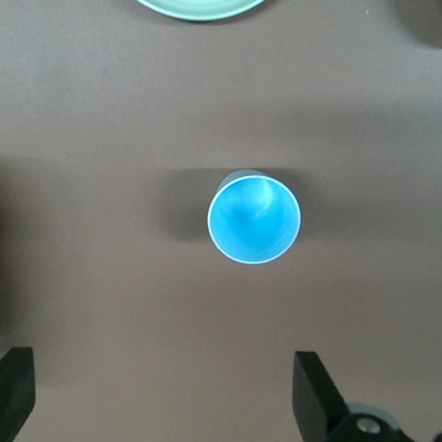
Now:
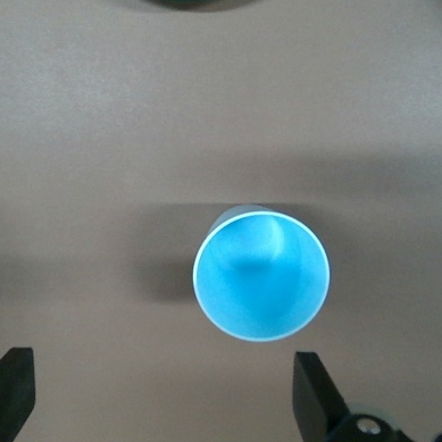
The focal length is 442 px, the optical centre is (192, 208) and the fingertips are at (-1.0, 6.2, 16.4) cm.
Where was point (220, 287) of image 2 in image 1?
[226, 229]
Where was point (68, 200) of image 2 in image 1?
[112, 167]
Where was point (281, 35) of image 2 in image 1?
[271, 43]
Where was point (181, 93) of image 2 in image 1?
[196, 87]
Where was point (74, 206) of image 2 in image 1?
[116, 171]
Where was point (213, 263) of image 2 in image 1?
[221, 212]
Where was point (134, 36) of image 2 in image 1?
[161, 45]
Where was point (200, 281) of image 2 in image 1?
[212, 225]
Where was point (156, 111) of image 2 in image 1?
[177, 100]
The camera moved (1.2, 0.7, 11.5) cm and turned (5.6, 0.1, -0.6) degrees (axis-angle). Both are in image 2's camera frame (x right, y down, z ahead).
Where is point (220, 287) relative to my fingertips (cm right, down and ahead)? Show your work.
Match in image 1: (226, 229)
Lens distortion: small
Without the rotation = (226, 229) rotated by (-5.6, -0.1, 0.6) degrees = (225, 273)
Parallax in y = 273 − 287 = -14 px
Pixels from centre = 273 − 208 = 65 px
Depth = (focal length × move down − pixels from centre × move ahead) ÷ parallax = (442 × 0.7 − 65 × 11.5) ÷ (-14) = (309.4 − 747.5) ÷ (-14) = -438.1 ÷ (-14) = 31.3 cm
Right of the camera = (x − centre x) × depth ÷ focal length = (220 − 192) × 31.3 ÷ 442 = 2.0 cm
Down from the camera = (y − centre y) × depth ÷ focal length = (287 − 208) × 31.3 ÷ 442 = 5.6 cm
Offset = (right, down, depth) − fingertips = (2.0, 5.6, 31.3) − (-1.0, 6.2, 16.4) = (3.0, -0.6, 14.9) cm
Between the fingers? no
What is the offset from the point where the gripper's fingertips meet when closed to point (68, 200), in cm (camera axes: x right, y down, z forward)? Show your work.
Match in image 1: (112, 167)
Lens distortion: small
Without the rotation = (112, 167) rotated by (-5.6, -0.1, 0.6) degrees = (112, 209)
Parallax in x = 112 − 68 = 44 px
Pixels from centre = 112 − 192 = -80 px
Depth = (focal length × move right − pixels from centre × move ahead) ÷ parallax = (442 × 1.2 − (-80) × 11.5) ÷ 44 = (530.4 − (-920)) ÷ 44 = 1450.4 ÷ 44 = 33.0 cm
Right of the camera = (x − centre x) × depth ÷ focal length = (68 − 192) × 33.0 ÷ 442 = -9.3 cm
Down from the camera = (y − centre y) × depth ÷ focal length = (200 − 208) × 33.0 ÷ 442 = -0.6 cm
Offset = (right, down, depth) − fingertips = (-9.3, -0.6, 33.0) − (-1.0, 6.2, 16.4) = (-8.3, -6.8, 16.6) cm
Between the fingers? no
